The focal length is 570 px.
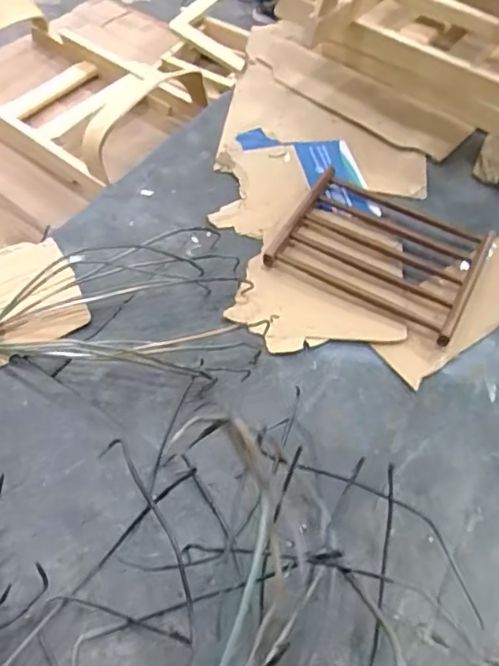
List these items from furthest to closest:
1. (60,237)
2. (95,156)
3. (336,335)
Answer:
1. (95,156)
2. (60,237)
3. (336,335)

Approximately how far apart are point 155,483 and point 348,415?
313 millimetres

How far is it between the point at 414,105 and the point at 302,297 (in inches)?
24.50

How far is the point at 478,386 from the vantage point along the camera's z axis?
94.7 centimetres

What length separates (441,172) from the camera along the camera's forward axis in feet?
4.082

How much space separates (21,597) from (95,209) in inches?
28.25

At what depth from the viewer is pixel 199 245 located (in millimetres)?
1071

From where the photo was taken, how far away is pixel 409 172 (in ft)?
4.015

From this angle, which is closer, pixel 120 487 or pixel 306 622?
pixel 306 622

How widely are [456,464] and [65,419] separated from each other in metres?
0.599

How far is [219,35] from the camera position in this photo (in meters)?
2.223

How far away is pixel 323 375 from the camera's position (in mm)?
949

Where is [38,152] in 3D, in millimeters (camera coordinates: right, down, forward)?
(-705, -602, 1896)

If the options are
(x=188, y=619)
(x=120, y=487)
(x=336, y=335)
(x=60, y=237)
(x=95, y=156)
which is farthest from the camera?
(x=95, y=156)

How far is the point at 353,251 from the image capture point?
3.571 feet

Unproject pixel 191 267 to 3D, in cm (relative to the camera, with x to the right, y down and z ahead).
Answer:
(-10.2, -11.6, 100.8)

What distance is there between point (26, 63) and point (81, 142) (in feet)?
1.929

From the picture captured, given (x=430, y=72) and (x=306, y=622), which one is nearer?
(x=306, y=622)

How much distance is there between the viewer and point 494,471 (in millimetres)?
877

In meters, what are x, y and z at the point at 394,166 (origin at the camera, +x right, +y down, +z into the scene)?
(0.308, -0.353, 1.228)

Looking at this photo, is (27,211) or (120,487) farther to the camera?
(27,211)

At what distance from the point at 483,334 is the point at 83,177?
4.491 feet

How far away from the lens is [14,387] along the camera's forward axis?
89.9 cm
